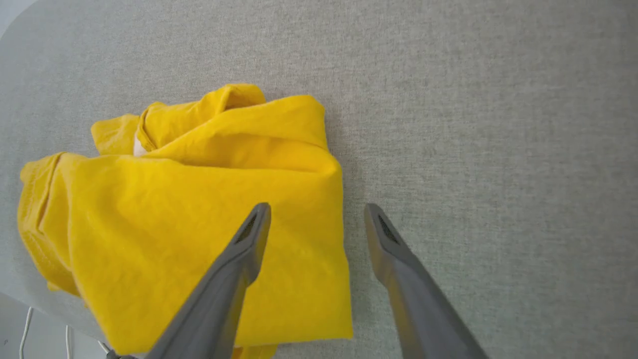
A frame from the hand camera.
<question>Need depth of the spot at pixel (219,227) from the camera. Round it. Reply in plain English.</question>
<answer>About 11 cm from the camera.</answer>
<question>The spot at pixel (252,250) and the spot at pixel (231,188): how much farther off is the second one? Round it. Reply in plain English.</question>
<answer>Around 4 cm deeper.</answer>
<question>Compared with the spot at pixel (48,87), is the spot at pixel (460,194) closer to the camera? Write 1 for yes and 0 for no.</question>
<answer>1</answer>
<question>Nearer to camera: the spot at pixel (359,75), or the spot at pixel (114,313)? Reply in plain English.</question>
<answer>The spot at pixel (114,313) is the nearer one.</answer>
